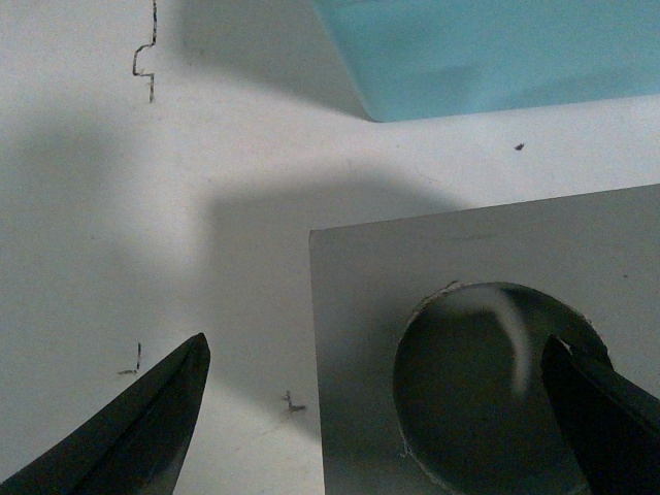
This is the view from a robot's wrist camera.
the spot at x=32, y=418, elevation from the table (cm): 0.0
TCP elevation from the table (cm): 8.4
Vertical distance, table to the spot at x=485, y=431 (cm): 6.9
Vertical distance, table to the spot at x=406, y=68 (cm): 5.1
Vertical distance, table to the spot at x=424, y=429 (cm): 7.1
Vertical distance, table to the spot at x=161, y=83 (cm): 0.0
